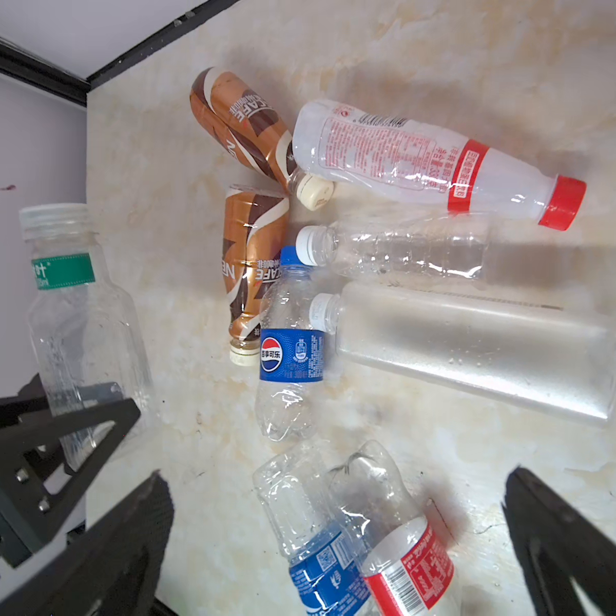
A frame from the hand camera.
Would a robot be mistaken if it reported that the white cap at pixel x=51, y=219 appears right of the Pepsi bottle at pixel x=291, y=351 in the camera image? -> yes
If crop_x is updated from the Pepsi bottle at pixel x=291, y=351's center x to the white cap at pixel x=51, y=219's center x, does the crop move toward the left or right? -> left
